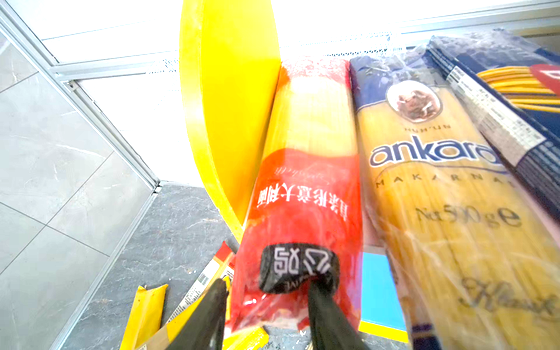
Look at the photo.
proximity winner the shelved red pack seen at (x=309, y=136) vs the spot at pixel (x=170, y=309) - the shelved red pack seen at (x=309, y=136)
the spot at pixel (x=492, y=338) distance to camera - 74 millimeters
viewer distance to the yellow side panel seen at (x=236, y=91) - 123 millimeters
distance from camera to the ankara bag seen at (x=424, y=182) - 116 millimeters
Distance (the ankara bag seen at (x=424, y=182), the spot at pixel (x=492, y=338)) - 69 millimeters
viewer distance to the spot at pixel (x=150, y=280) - 557 millimeters
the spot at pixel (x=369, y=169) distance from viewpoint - 141 millimeters
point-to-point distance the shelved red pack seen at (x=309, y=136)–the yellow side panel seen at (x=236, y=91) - 55 millimeters
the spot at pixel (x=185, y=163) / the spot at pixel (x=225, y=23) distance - 653 millimeters
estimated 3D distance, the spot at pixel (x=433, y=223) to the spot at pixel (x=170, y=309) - 602 millimeters
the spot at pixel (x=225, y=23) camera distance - 108 millimeters
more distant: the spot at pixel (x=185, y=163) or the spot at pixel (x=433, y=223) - the spot at pixel (x=185, y=163)
